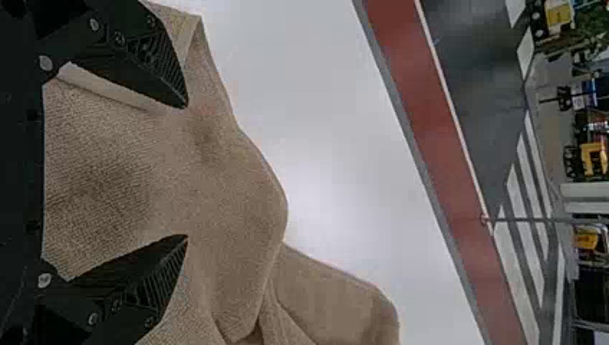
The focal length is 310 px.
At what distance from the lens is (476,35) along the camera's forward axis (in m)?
3.79

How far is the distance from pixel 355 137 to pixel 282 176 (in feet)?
0.46

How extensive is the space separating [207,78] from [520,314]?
16.205ft

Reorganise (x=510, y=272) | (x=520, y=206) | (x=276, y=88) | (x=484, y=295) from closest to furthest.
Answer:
(x=276, y=88), (x=484, y=295), (x=510, y=272), (x=520, y=206)

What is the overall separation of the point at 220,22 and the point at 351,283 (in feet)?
1.04

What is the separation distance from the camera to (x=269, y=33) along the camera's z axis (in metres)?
0.34

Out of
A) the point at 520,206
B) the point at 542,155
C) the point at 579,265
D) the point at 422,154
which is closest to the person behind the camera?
the point at 422,154

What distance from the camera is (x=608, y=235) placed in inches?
265.52

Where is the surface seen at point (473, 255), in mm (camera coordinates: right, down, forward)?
(1593, 793, 2918)

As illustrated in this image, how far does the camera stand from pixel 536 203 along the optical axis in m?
5.14

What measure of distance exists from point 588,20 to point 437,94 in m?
6.71

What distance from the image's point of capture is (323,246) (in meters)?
0.37

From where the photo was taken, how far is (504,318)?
3.40 m

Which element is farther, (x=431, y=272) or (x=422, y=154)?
(x=422, y=154)

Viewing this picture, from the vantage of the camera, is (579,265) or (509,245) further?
(579,265)

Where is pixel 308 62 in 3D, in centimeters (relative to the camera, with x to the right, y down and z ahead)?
(0.4, -13.2, 37.7)

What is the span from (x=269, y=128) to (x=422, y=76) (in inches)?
99.11

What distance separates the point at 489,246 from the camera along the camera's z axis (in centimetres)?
326.3

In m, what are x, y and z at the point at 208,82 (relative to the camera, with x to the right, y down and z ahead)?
(-0.083, -0.077, 0.270)

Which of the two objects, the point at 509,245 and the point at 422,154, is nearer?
the point at 422,154

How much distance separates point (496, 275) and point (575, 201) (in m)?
4.20

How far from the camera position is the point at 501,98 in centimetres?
433.3

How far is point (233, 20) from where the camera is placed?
0.31 metres
